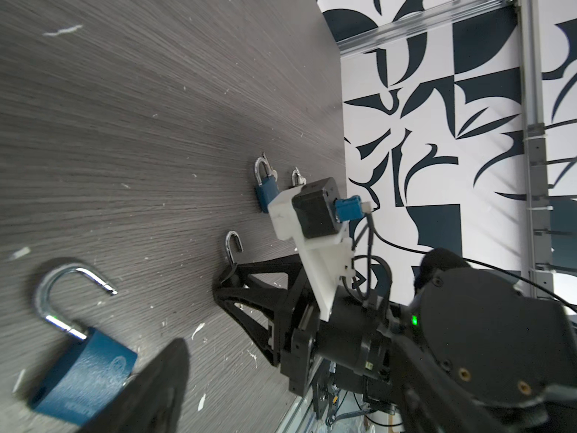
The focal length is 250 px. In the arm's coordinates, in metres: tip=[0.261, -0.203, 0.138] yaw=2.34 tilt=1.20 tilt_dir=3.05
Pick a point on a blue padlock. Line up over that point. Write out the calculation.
Blue padlock: pixel (89, 374)
Where the gripper would land: (98, 321)
Error right in the picture ≈ -0.008 m
Error up in the picture ≈ -0.023 m
Picture right, in the arm's axes = (cos(yaw), sin(yaw)) = (cos(2.34), sin(2.34)) = (-0.696, 0.718)
Picture up, in the arm's axes = (-sin(yaw), cos(yaw)) = (-0.718, -0.696)
Move = error right × picture right + error up × picture up = -0.008 × (-0.696, 0.718) + (-0.023) × (-0.718, -0.696) = (0.022, 0.010) m
Target = tip + move = (0.261, -0.203) + (0.022, 0.010) = (0.283, -0.193) m
Distance to move = √(0.022² + 0.010²) = 0.024 m
Lined up already (within 0.02 m)? 0.024 ≥ 0.02, so no
